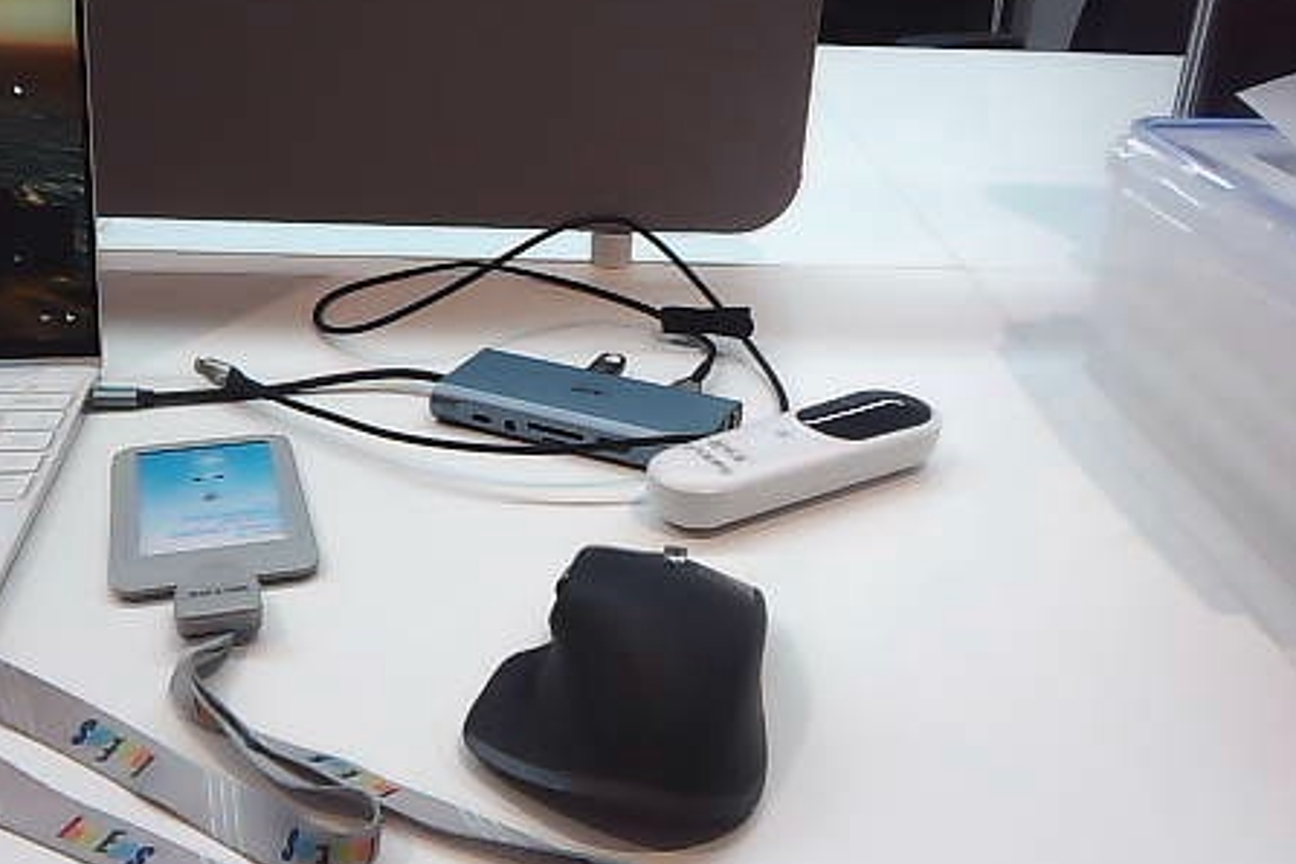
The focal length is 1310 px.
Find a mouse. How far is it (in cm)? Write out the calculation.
Position in the image: (627, 688)
Endpoints: (539, 646), (766, 750)
Size in pixels = sqrt((766 - 539)**2 + (750 - 646)**2) = 250 px
True size ~ 6.7 cm
Distance = focal length * true size / size in pixels = 1310 * 6.7 / 250 = 35.1 cm
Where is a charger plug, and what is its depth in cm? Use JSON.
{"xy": [213, 369], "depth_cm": 58.1}
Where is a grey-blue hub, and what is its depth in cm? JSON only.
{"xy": [581, 404], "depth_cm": 53.7}
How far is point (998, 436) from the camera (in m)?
0.553
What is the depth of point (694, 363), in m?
0.618
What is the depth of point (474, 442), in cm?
53.8
